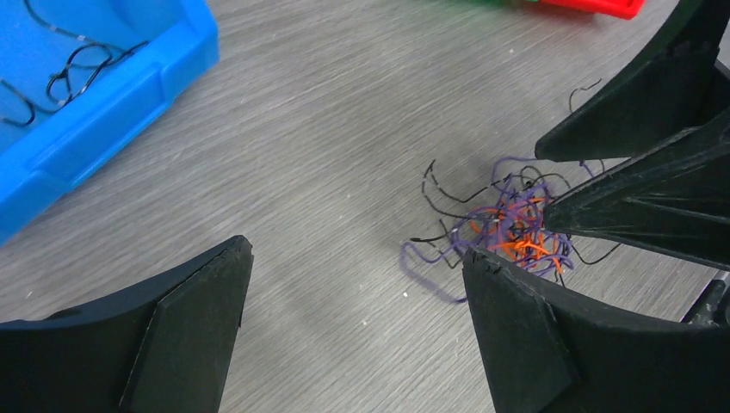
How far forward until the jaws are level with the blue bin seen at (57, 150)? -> Around 4.3 cm.
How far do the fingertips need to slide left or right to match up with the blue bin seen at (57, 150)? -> Left 13.3 cm.
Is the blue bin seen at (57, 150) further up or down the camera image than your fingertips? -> Up.
